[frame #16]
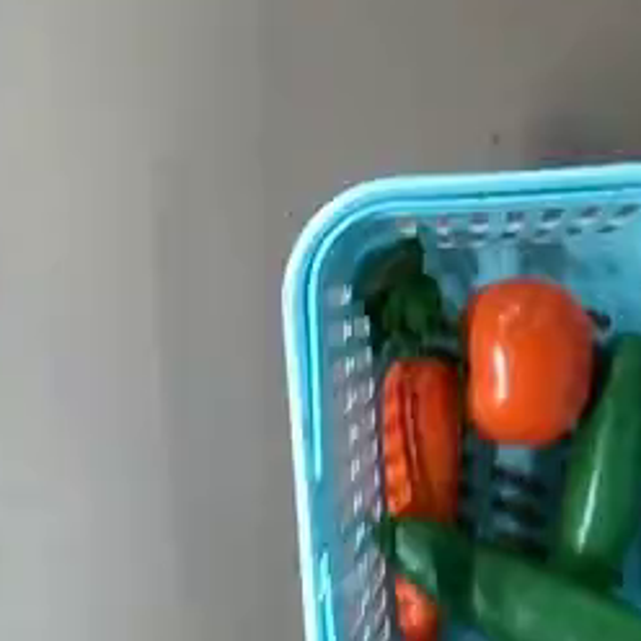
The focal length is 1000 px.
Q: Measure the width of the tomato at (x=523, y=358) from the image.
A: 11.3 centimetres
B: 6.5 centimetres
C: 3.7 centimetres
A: B
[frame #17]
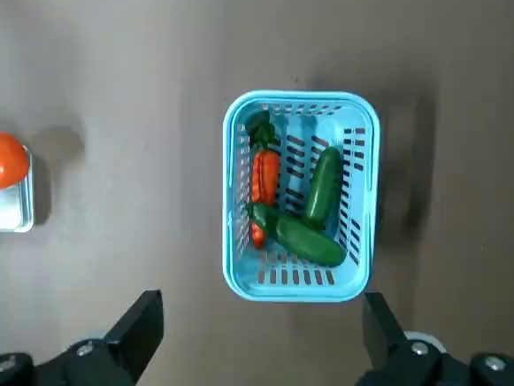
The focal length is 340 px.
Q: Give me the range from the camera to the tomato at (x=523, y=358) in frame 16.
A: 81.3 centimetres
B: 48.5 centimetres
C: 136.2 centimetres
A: B
